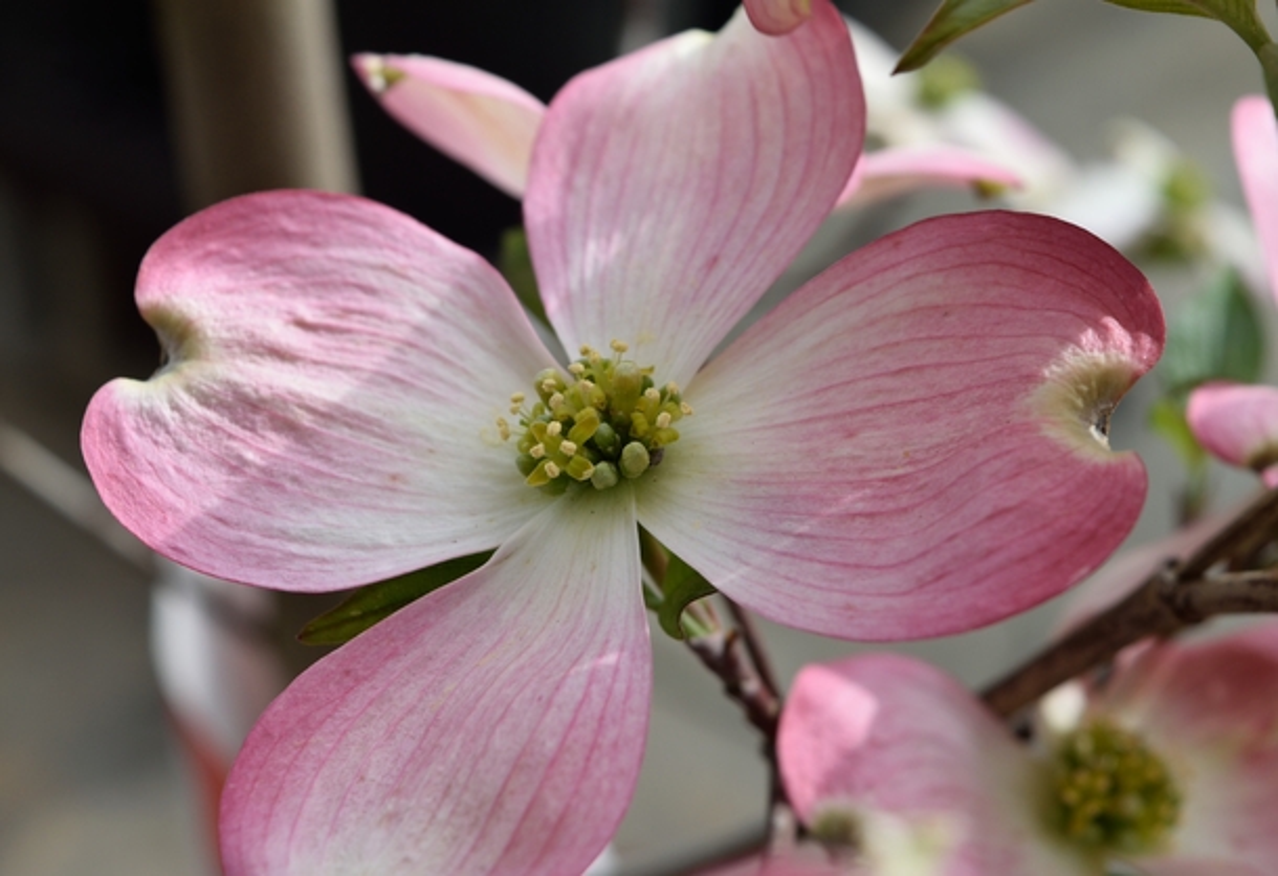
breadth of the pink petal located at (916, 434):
1 in
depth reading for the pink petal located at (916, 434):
5 in
